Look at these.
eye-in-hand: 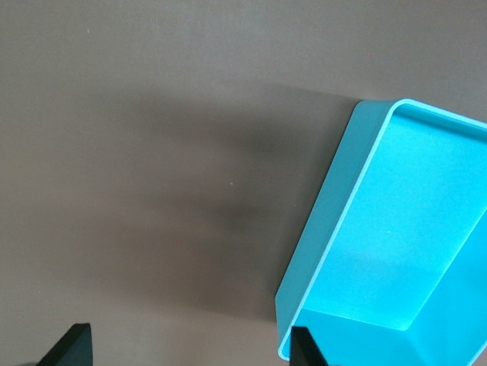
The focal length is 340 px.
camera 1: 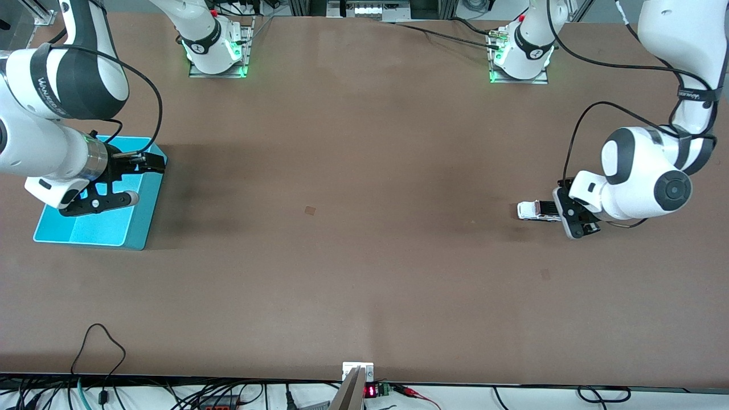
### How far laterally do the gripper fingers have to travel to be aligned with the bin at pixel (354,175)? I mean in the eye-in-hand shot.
right by 151 mm

